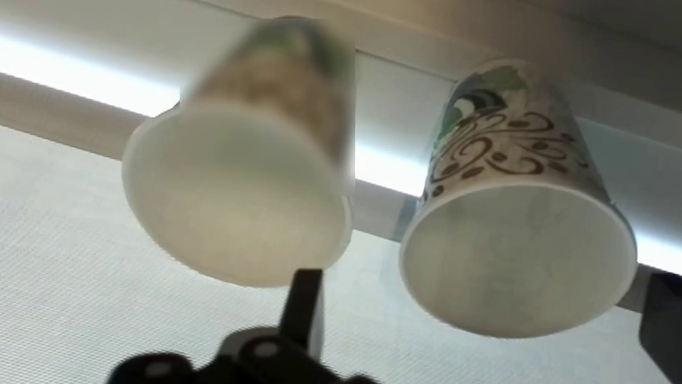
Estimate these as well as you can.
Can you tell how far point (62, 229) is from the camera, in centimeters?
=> 26.0 centimeters
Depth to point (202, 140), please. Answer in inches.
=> 8.6 inches
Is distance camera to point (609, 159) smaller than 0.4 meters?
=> yes
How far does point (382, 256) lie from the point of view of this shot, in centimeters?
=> 29.7 centimeters
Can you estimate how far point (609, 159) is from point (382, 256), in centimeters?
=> 13.9 centimeters
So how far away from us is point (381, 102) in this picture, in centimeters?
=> 33.2 centimeters
